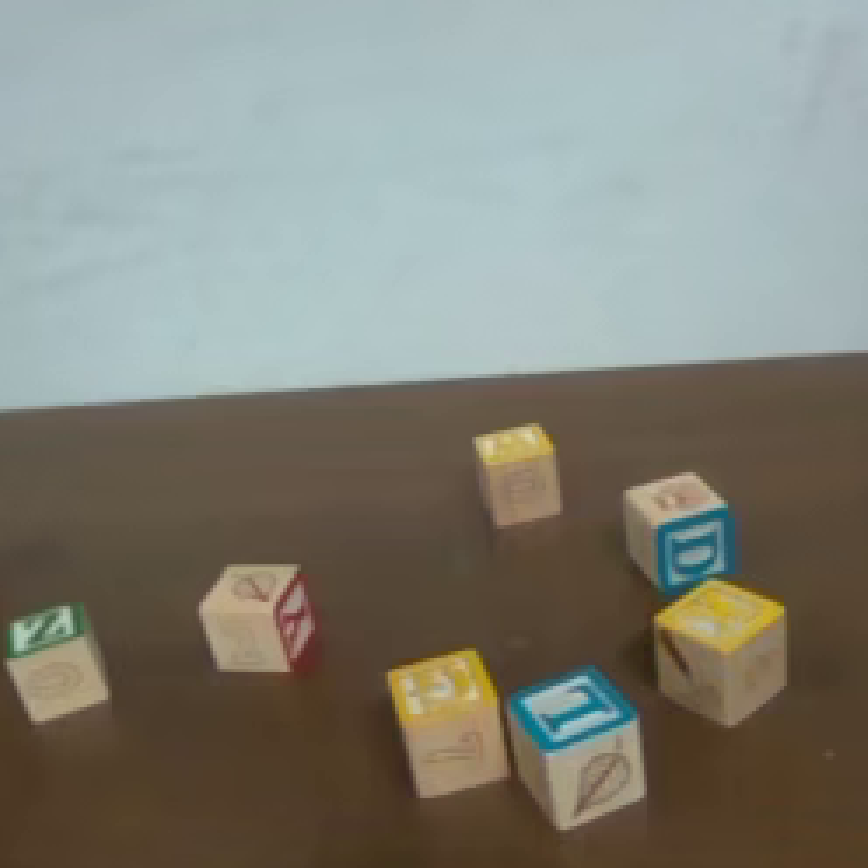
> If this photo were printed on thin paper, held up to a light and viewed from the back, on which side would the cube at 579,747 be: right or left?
left
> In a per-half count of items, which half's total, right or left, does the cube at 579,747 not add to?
left
